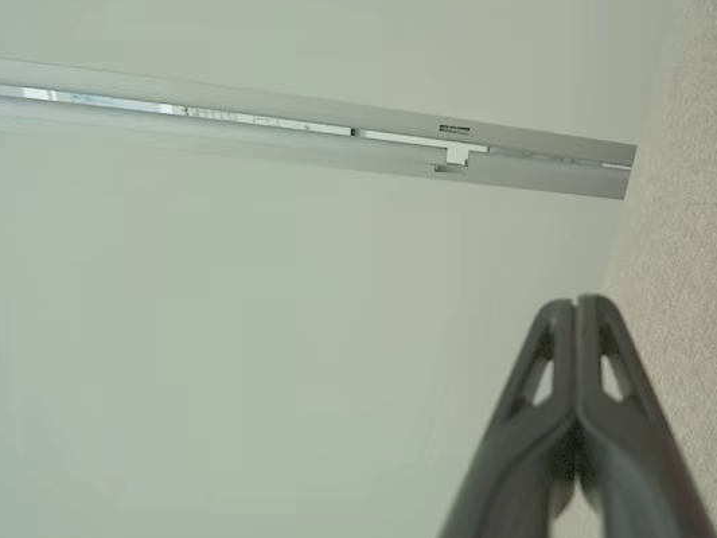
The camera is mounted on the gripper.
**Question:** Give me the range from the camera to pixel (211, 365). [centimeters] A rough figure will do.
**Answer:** 93 cm

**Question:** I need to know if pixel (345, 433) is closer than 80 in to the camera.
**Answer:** Yes

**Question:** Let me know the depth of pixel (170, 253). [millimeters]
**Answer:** 841 mm

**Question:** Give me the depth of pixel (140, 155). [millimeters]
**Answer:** 788 mm

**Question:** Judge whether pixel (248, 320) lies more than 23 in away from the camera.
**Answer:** Yes

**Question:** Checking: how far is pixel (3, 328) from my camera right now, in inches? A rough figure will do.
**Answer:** 36 in

